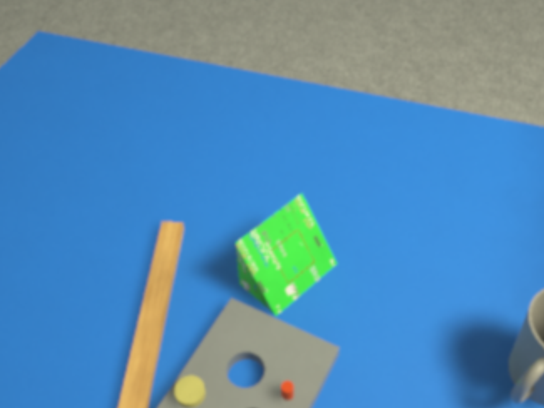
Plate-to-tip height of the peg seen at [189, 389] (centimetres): 0.9 cm
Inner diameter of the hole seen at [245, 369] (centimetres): 3.5 cm
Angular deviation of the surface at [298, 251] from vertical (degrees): 38 deg
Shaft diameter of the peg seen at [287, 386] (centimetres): 1.1 cm
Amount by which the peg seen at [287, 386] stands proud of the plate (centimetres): 1.7 cm
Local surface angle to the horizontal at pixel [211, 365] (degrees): 0 deg
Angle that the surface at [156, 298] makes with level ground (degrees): 1 deg
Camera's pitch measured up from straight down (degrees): 41 deg
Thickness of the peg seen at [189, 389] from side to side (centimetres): 2.6 cm
